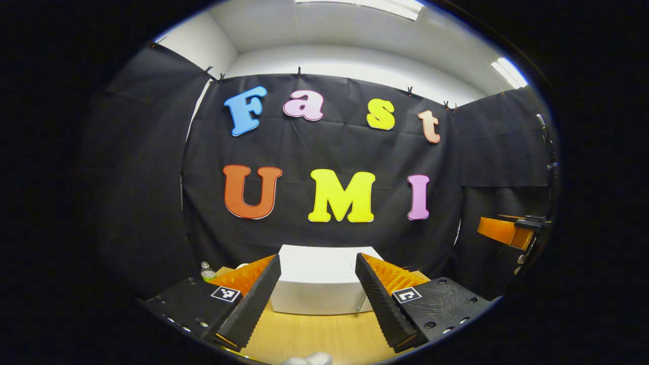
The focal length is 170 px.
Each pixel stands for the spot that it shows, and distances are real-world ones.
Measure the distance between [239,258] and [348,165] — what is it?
800mm

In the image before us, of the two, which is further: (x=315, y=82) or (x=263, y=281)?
(x=315, y=82)

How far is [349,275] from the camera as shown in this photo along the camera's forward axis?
1.348 ft

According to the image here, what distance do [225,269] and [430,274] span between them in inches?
51.31

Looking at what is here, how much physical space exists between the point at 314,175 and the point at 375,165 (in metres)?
0.336

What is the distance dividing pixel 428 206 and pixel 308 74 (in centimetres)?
117.9

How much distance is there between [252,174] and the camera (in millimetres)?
731

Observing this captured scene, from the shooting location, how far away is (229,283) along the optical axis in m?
0.072

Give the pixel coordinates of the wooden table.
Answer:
(315, 337)

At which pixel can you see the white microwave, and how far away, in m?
(317,286), 0.362 m

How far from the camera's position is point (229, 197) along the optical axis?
2.285ft

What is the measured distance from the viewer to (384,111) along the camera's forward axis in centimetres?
84.8

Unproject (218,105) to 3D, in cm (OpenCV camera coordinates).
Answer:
(-61.4, -52.8, 68.9)

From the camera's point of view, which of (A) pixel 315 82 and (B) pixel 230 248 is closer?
(B) pixel 230 248

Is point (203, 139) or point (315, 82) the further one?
point (315, 82)

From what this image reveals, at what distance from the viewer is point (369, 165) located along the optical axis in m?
0.825

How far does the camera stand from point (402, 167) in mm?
840

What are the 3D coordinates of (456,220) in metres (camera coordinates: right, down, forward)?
(0.916, 0.282, 0.817)

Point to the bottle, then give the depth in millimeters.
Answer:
(206,272), 375 millimeters

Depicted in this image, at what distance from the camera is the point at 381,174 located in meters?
0.830
